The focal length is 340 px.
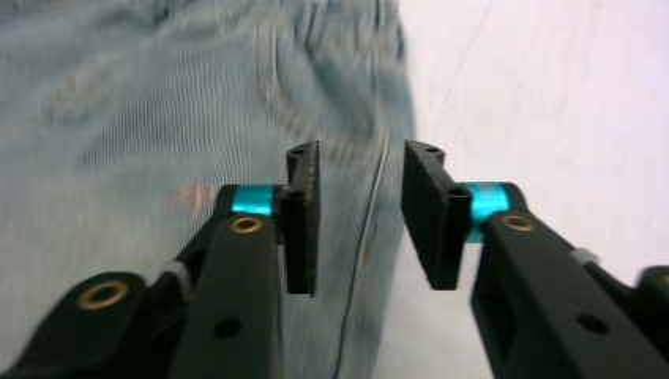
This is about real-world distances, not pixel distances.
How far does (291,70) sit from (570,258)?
0.16 m

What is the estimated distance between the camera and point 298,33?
0.636 ft

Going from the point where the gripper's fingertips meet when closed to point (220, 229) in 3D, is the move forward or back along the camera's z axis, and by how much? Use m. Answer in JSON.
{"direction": "back", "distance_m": 0.039}

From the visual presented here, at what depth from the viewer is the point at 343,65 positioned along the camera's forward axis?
0.608 ft

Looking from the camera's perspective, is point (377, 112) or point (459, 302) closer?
point (459, 302)

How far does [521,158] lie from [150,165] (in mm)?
172

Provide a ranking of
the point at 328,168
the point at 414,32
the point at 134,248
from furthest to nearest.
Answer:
1. the point at 414,32
2. the point at 328,168
3. the point at 134,248

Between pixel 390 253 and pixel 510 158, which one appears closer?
pixel 390 253

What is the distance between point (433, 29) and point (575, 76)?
0.282 ft

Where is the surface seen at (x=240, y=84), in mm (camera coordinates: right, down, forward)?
(-48, -54, 178)

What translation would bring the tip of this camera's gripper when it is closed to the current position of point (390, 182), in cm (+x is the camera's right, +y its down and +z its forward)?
(1.6, -0.9, 3.9)

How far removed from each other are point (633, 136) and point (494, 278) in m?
0.15

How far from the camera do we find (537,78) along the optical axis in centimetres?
19.0

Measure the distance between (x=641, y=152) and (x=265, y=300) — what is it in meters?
0.19

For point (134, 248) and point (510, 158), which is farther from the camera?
point (510, 158)

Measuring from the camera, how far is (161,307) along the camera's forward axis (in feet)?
0.20

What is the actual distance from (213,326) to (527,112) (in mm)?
184

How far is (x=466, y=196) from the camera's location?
8.0cm

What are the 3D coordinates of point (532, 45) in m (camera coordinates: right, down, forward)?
(0.119, -0.086, 0.204)

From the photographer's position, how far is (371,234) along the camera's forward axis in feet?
0.45

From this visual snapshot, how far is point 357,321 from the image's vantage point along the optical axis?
0.381 ft

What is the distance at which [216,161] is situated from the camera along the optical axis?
0.16 metres

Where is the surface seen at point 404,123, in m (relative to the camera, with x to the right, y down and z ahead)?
(0.035, -0.033, 0.172)

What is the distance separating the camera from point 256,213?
0.08m

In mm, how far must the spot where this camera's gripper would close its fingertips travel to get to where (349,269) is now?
28

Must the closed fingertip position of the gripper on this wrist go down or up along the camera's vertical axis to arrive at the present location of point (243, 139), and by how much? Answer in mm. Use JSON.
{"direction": "up", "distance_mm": 30}

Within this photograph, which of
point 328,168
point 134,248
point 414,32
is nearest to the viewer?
point 134,248
